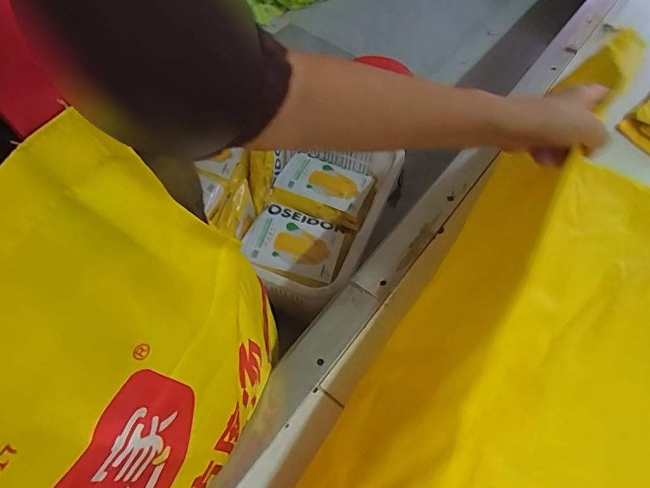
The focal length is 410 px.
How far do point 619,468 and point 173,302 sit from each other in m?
0.465

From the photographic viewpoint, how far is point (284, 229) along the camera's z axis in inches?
46.54

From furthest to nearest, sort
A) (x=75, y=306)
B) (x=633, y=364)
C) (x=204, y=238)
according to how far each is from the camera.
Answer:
(x=633, y=364) > (x=204, y=238) > (x=75, y=306)

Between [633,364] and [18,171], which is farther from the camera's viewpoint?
[633,364]

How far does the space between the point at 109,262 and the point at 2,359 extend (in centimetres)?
5.3

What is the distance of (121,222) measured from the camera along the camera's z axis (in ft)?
0.607

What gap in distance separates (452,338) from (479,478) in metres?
0.180

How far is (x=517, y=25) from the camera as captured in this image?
2.073m

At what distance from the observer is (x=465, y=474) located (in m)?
0.403

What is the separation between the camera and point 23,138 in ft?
0.491

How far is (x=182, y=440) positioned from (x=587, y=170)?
632mm

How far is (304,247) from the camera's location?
1158 mm

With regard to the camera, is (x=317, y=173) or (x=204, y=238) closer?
(x=204, y=238)

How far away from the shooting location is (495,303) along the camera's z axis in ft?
1.021

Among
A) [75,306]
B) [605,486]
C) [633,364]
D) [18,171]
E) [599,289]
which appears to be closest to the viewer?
[18,171]

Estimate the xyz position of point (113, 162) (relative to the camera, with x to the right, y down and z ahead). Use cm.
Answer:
(-9.2, -3.5, 17.8)

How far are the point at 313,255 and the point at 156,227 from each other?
94.4 cm

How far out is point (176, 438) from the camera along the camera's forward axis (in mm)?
248

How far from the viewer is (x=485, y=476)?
405mm

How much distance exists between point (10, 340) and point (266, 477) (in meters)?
0.326

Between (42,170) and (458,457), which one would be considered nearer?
(42,170)

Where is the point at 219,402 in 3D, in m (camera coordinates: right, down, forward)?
(-0.071, 0.107, 0.276)

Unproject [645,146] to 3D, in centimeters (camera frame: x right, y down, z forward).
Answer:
(51.4, -15.7, 65.5)
